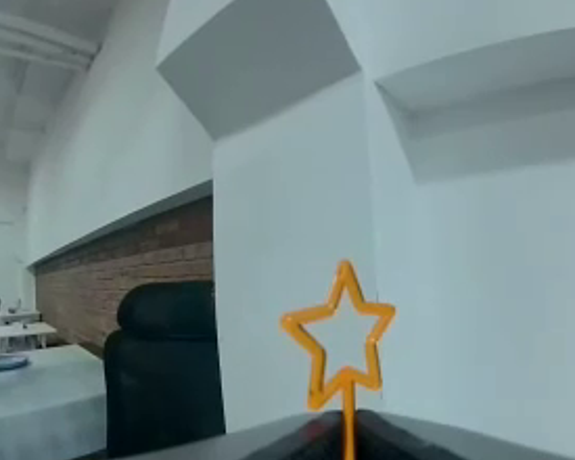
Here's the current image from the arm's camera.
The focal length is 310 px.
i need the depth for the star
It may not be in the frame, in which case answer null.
About 17.9 inches from the camera.
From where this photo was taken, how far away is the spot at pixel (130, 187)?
Its depth is about 46.9 inches.
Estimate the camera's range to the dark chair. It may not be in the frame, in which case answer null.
Roughly 34.8 inches.
